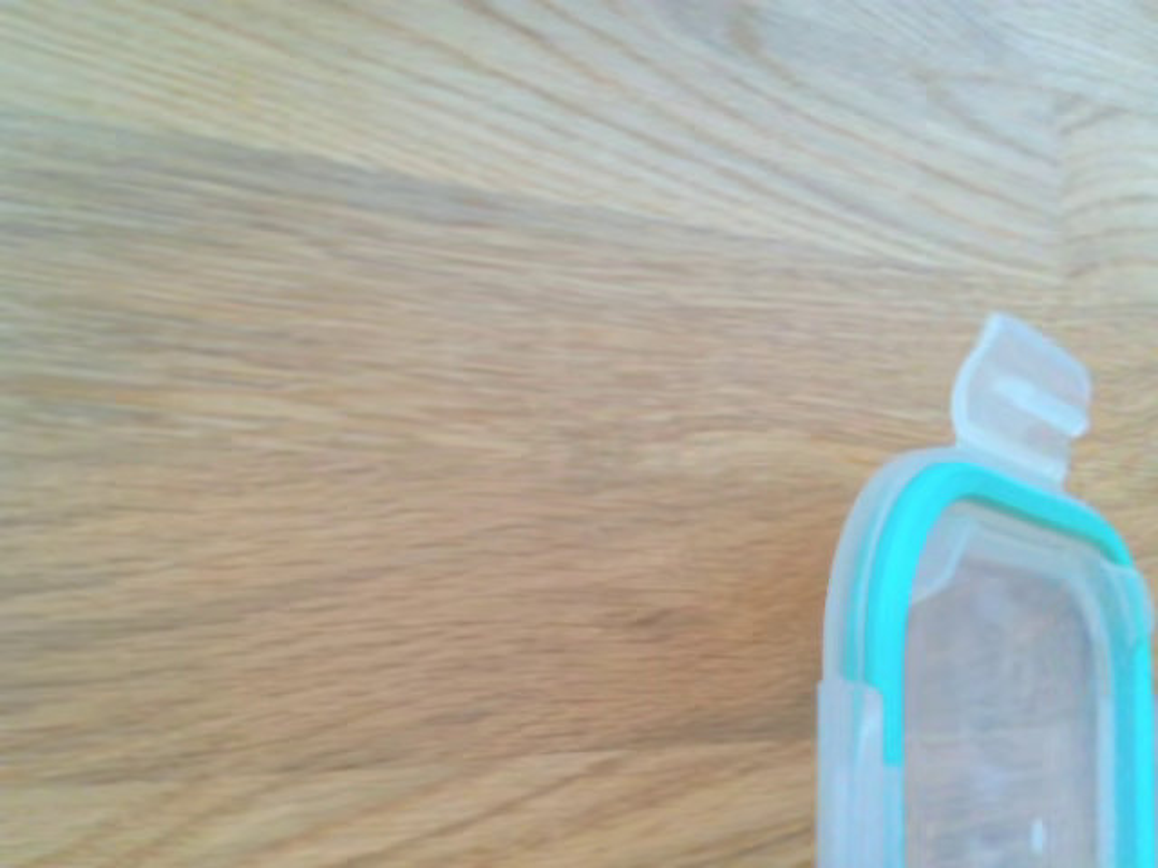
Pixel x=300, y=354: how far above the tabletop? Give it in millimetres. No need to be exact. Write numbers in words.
Zero millimetres.
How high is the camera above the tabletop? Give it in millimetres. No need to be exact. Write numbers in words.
One hundred eighty-one millimetres.
